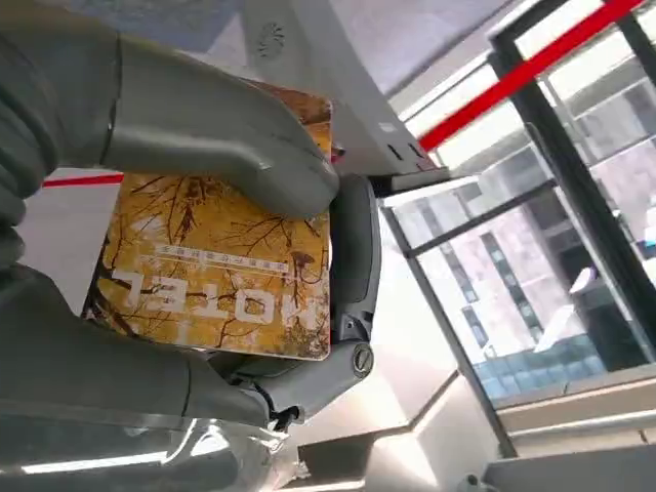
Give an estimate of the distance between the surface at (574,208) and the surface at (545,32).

approx. 1.23 m

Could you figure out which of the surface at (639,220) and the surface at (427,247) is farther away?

the surface at (427,247)

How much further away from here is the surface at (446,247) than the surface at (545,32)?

approx. 0.81 m

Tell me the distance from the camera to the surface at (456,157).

approx. 3.63 m

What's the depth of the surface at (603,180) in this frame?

approx. 3.02 m

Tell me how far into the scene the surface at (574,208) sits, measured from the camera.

approx. 3.09 m

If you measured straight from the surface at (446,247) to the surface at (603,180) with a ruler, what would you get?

approx. 1.28 m

